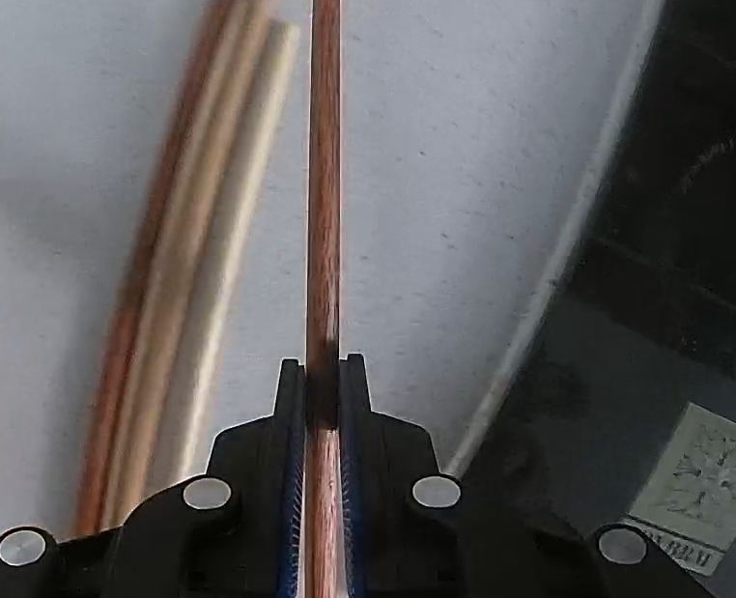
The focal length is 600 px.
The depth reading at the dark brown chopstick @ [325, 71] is 5 in.
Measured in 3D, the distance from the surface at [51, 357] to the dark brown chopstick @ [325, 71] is 5 in.
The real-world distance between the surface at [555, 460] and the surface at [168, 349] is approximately 4 in.
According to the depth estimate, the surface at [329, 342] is 5 in from the camera.
